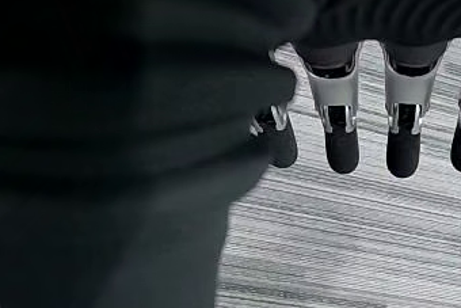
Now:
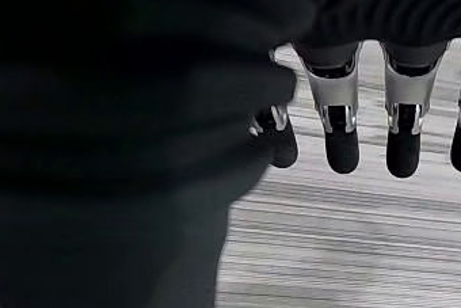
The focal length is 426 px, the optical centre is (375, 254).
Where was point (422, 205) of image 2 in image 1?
[398, 192]
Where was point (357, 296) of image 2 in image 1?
[324, 274]
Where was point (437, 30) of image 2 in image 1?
on the gripper
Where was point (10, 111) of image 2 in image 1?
on the gripper
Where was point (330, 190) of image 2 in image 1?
[304, 166]
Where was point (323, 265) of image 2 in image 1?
[291, 240]
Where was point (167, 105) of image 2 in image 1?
on the gripper
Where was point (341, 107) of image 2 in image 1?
on the gripper
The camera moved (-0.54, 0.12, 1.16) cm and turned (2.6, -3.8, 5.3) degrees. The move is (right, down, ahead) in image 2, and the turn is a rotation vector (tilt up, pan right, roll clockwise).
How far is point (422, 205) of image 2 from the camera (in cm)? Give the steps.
Match in image 1: (398, 192)
Lens distortion: small
Without the rotation = (398, 192) rotated by (-2.6, 3.8, -5.3) degrees = (421, 208)
Disparity in y = 208 - 205 = 3 px, too small to triangulate
Depth ≈ 70.7 cm
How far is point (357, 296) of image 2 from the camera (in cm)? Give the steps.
Match in image 1: (324, 274)
Lens distortion: small
Without the rotation = (324, 274) rotated by (-2.6, 3.8, -5.3) degrees = (355, 297)
Disparity in x = 355 - 357 = -2 px, too small to triangulate
Depth ≈ 63.5 cm
